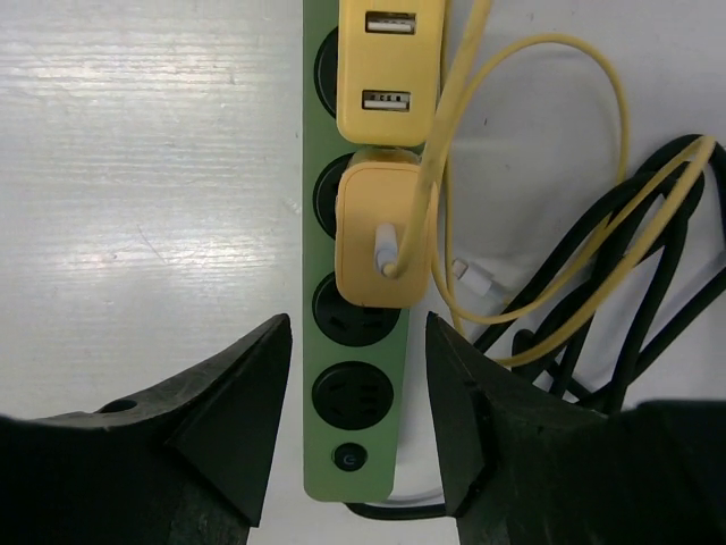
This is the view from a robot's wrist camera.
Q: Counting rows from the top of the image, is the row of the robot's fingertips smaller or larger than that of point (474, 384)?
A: smaller
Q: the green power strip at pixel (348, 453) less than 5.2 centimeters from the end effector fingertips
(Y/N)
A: N
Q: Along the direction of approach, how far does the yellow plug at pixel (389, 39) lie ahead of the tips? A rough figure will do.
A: roughly 0.03 meters
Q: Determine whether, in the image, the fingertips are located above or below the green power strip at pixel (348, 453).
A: above
